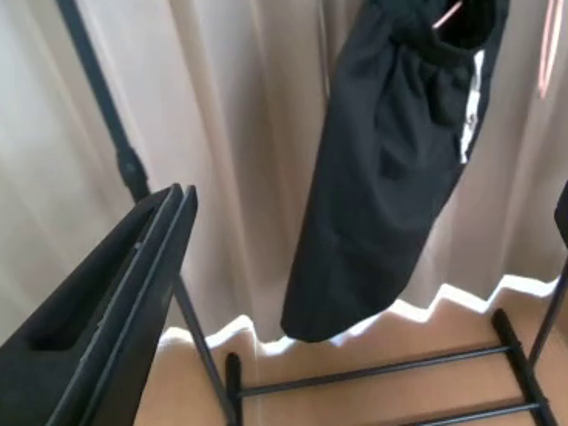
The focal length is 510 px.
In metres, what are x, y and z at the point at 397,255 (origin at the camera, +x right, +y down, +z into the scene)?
(0.149, 0.055, 0.658)

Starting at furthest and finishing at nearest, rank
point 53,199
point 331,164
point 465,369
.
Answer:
point 465,369, point 53,199, point 331,164

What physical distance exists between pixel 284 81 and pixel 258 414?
85.1cm

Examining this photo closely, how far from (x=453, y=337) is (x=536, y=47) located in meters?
0.82

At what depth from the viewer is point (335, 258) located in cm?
61.2

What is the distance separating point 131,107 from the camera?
3.060ft

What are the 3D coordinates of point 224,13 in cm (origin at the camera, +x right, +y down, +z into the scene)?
(-9.3, -31.8, 82.4)

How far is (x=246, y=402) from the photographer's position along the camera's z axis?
1.34 meters

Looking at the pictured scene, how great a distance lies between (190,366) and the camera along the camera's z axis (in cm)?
143.9

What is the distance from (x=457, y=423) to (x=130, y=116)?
1018 millimetres

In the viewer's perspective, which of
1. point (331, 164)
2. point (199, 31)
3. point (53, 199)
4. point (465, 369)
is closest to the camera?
point (331, 164)

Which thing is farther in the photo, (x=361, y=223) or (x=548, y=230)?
(x=548, y=230)

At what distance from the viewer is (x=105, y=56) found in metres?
0.86

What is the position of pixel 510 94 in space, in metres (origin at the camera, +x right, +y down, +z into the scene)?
(0.450, -0.237, 0.975)

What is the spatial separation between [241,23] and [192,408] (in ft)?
3.22

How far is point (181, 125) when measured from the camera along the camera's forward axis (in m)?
0.97

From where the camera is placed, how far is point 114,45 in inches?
33.60

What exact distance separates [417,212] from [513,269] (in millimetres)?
922

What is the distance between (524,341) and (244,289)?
77.7cm

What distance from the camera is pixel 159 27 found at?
0.84 metres

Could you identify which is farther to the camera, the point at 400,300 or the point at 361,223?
the point at 400,300

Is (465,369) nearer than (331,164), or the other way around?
(331,164)

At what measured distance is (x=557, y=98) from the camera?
1.00 meters
